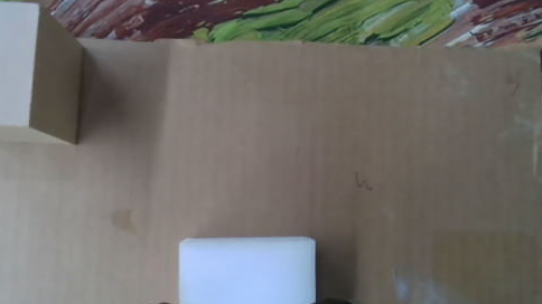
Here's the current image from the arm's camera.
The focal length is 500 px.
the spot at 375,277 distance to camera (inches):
11.2
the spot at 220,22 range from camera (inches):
11.8
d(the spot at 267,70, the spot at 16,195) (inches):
6.3
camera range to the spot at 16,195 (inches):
11.1
